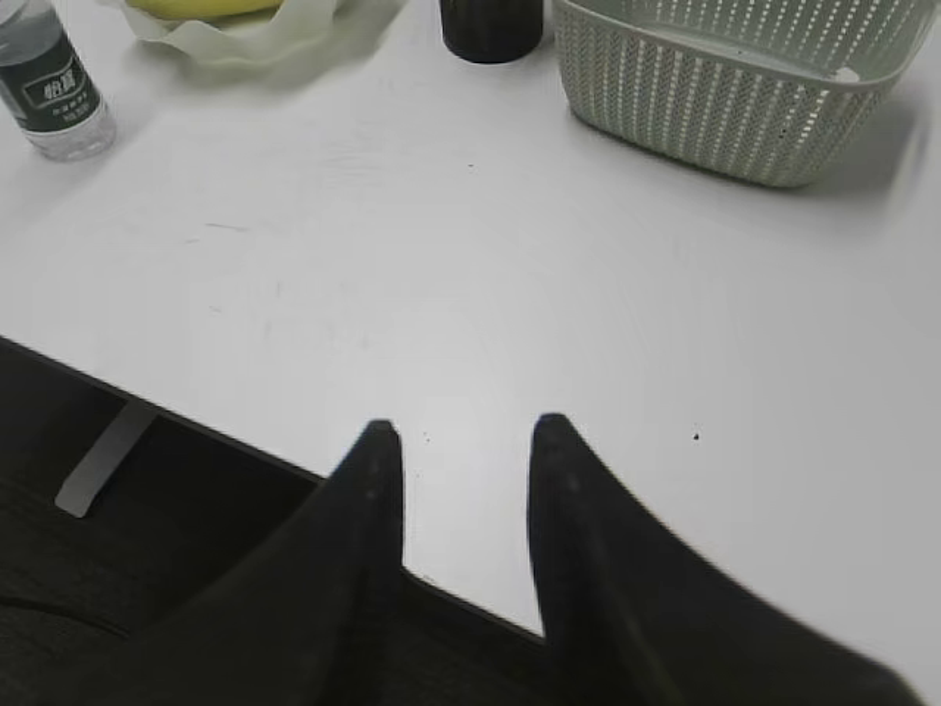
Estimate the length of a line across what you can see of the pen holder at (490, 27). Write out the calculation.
Physical size ≈ 7.1 cm
Edge pixels: (443, 32), (541, 32)
Apparent size = 541 - 443 = 98 px
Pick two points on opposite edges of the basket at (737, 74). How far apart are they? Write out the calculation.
Physical size ≈ 18.0 cm
Edge pixels: (566, 94), (887, 94)
Apparent size = 887 - 566 = 321 px
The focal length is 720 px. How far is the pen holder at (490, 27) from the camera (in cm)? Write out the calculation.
Depth = focal length * physical size / apparent size = 720 * 7.1 / 98 = 52.2 cm
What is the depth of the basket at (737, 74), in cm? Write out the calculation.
Depth = focal length * physical size / apparent size = 720 * 18.0 / 321 = 40.4 cm
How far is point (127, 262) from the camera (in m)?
0.44
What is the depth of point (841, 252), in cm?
41.2
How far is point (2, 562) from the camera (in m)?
1.03
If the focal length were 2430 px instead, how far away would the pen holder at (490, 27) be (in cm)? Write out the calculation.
Depth = focal length * physical size / apparent size = 2430 * 7.1 / 98 = 176.1 cm
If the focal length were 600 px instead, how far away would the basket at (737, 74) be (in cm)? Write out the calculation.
Depth = focal length * physical size / apparent size = 600 * 18.0 / 321 = 33.6 cm
